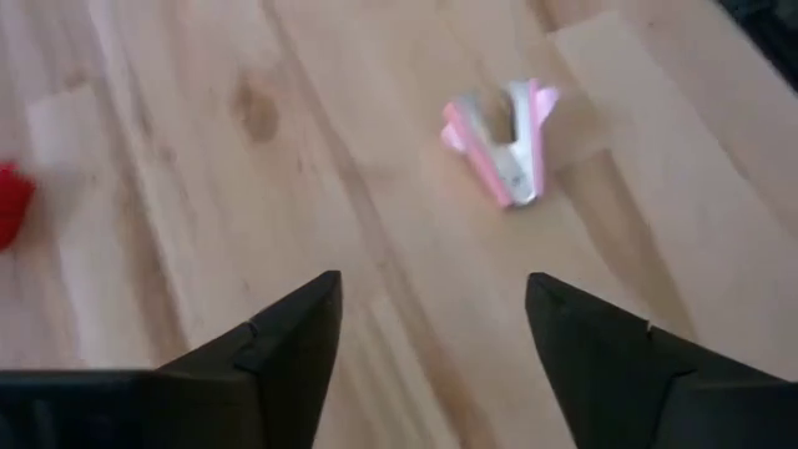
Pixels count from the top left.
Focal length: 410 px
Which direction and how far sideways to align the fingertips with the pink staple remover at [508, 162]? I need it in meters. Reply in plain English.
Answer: It comes to 0.037 m right.
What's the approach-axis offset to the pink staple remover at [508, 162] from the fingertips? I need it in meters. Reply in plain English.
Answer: 0.085 m forward.
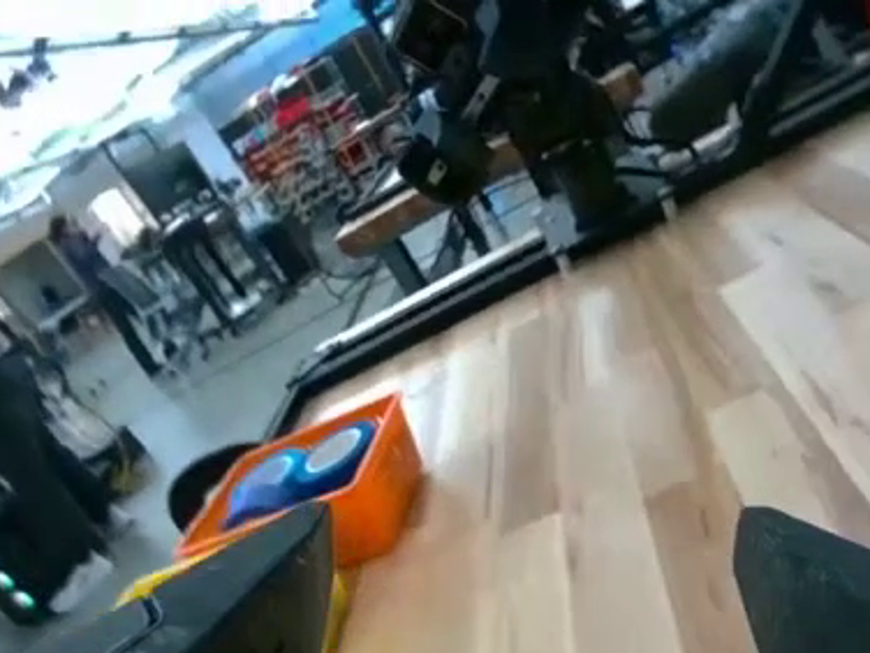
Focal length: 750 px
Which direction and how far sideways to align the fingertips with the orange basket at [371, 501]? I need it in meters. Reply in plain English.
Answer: It comes to 0.070 m left.
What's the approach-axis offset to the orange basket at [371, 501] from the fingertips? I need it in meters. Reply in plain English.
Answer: 0.296 m forward.
